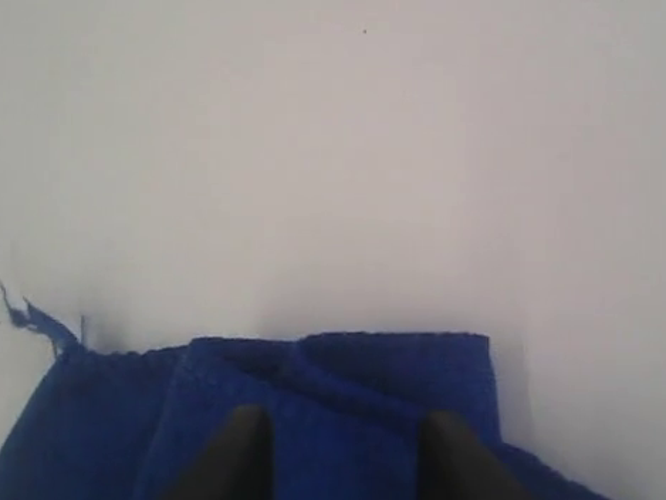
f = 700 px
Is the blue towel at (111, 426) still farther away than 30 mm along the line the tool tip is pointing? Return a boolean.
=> True
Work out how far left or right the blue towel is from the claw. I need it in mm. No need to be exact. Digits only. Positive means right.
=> -54
